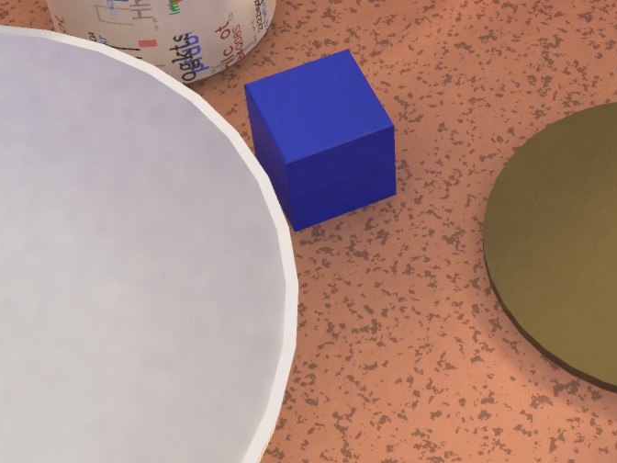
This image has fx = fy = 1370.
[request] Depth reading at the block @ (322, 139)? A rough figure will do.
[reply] roughly 382 mm
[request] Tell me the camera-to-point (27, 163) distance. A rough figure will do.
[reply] roughly 402 mm
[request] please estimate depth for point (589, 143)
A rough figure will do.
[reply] roughly 411 mm
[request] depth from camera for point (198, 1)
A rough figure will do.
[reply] roughly 412 mm
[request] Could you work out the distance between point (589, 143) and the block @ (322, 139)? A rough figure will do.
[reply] roughly 86 mm
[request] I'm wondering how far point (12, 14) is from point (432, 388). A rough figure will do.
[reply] roughly 202 mm
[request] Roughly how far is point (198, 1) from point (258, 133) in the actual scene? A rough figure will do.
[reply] roughly 45 mm
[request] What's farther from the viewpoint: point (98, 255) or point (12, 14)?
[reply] point (12, 14)
